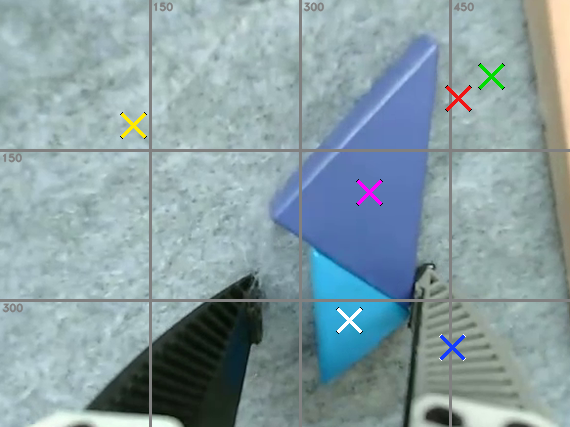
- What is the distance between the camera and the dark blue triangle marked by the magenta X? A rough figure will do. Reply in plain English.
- The camera depth at the dark blue triangle marked by the magenta X is 4 in.
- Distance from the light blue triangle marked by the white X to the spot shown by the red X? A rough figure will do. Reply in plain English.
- Measured point to point, the spot shown by the red X and the light blue triangle marked by the white X are 2 in apart.
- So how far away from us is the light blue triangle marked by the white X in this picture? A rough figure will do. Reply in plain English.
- Seen from the camera, the light blue triangle marked by the white X lies at a depth of 4 in.
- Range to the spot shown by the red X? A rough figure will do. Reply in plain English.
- From where the picture was taken, the spot shown by the red X is about 4 in away.
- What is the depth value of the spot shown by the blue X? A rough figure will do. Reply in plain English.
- As far as I can tell, the spot shown by the blue X is 4 in from the camera.
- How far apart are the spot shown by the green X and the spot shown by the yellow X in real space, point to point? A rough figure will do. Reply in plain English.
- The distance from the spot shown by the green X to the spot shown by the yellow X is 3 in.
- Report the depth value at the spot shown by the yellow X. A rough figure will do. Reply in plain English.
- From where the picture was taken, the spot shown by the yellow X is about 4 in away.
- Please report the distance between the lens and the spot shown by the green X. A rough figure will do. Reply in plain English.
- The spot shown by the green X lies at roughly 4 in from the camera.
